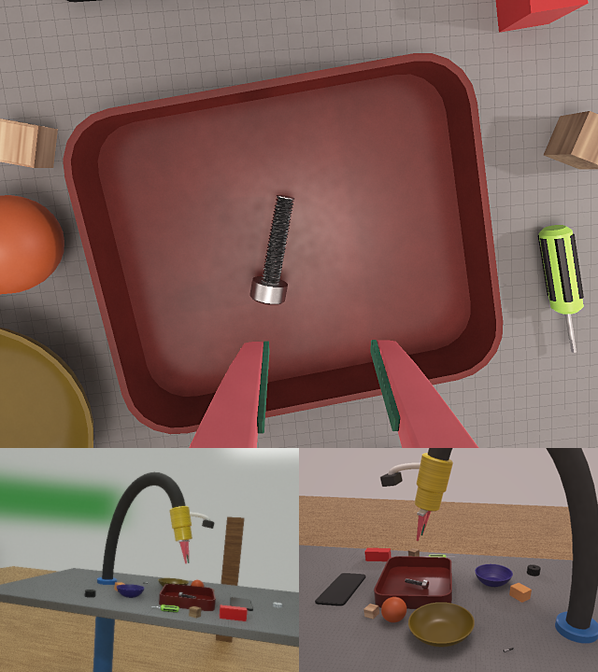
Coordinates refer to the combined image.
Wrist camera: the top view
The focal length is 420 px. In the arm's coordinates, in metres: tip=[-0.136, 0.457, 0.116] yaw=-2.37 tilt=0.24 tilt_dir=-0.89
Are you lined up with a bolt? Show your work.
Bolt: pixel (270, 280)
Where the gripper would land: (299, 256)
Gap right in the image ≈ -0.020 m
Gap up in the image ≈ -0.012 m
Image right, in the arm's axes = (cos(yaw), sin(yaw)) = (cos(-2.37), sin(-2.37)) = (-0.717, -0.697)
Image up, in the arm's axes = (-sin(yaw), cos(yaw)) = (0.697, -0.717)
Move = gap right × image right + gap up × image up = -0.020 × (-0.717, -0.697) + (-0.012) × (0.697, -0.717) = (0.006, 0.023) m
Target = tip + move = (-0.136, 0.457) + (0.006, 0.023) = (-0.130, 0.480) m
Length of the move = √(0.006² + 0.023²) = 0.024 m
Lined up (within 0.02 m)? 0.024 ≥ 0.02, so no
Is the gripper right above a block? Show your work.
Block: pixel (27, 144)
Where the gripper would land: (299, 256)
Gap right in the image ≈ -0.157 m
Gap up in the image ≈ 0.071 m
Image right, in the arm's axes = (cos(yaw), sin(yaw)) = (cos(-2.37), sin(-2.37)) = (-0.717, -0.697)
Image up, in the arm's axes = (-sin(yaw), cos(yaw)) = (0.697, -0.717)
Move = gap right × image right + gap up × image up = -0.157 × (-0.717, -0.697) + 0.071 × (0.697, -0.717) = (0.162, 0.059) m
Target = tip + move = (-0.136, 0.457) + (0.162, 0.059) = (0.026, 0.516) m
Length of the move = √(0.162² + 0.059²) = 0.172 m
Lined up (within 0.02 m)? 0.172 ≥ 0.02, so no
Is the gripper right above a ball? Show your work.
Ball: pixel (27, 244)
Where the gripper would land: (299, 256)
Gap right in the image ≈ -0.148 m
Gap up in the image ≈ 0.018 m
Image right, in the arm's axes = (cos(yaw), sin(yaw)) = (cos(-2.37), sin(-2.37)) = (-0.717, -0.697)
Image up, in the arm's axes = (-sin(yaw), cos(yaw)) = (0.697, -0.717)
Move = gap right × image right + gap up × image up = -0.148 × (-0.717, -0.697) + 0.018 × (0.697, -0.717) = (0.119, 0.090) m
Target = tip + move = (-0.136, 0.457) + (0.119, 0.090) = (-0.017, 0.547) m
Length of the move = √(0.119² + 0.090²) = 0.149 m
Lined up (within 0.02 m)? 0.149 ≥ 0.02, so no
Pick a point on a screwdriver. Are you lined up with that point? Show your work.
Screwdriver: pixel (561, 272)
Where the gripper would land: (299, 256)
Gap right in the image ≈ 0.168 m
Gap up in the image ≈ -0.008 m
Image right, in the arm's axes = (cos(yaw), sin(yaw)) = (cos(-2.37), sin(-2.37)) = (-0.717, -0.697)
Image up, in the arm's axes = (-sin(yaw), cos(yaw)) = (0.697, -0.717)
Move = gap right × image right + gap up × image up = 0.168 × (-0.717, -0.697) + (-0.008) × (0.697, -0.717) = (-0.126, -0.111) m
Target = tip + move = (-0.136, 0.457) + (-0.126, -0.111) = (-0.262, 0.346) m
Length of the move = √((-0.126)² + (-0.111)²) = 0.168 m
Lined up (within 0.02 m)? 0.168 ≥ 0.02, so no
